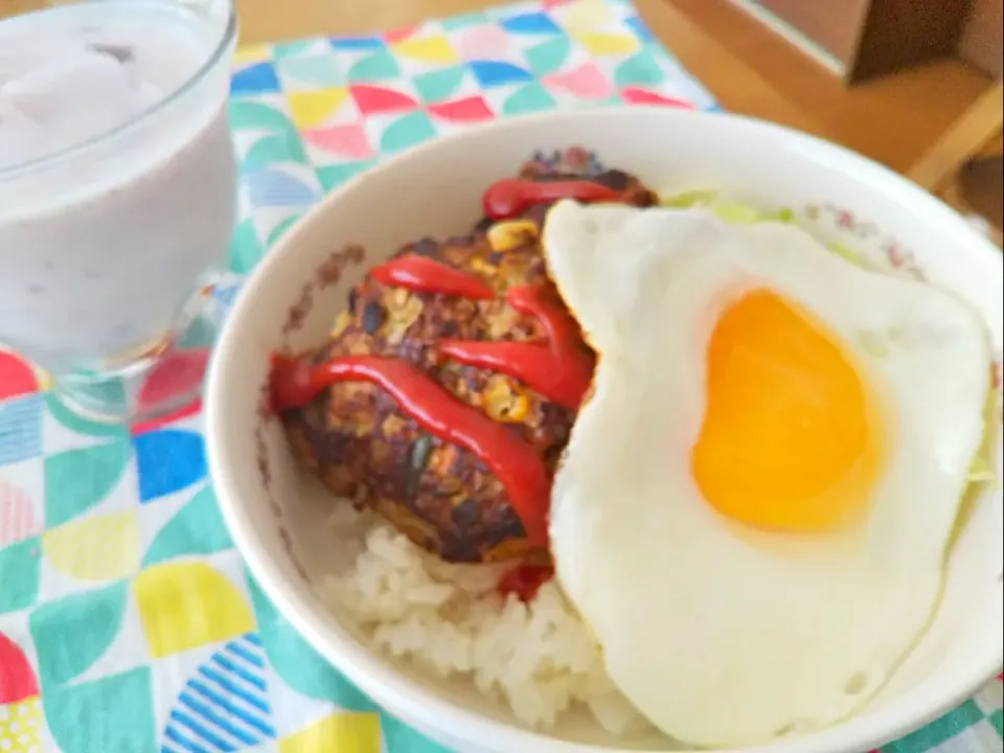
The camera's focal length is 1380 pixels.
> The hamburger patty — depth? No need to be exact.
30 centimetres
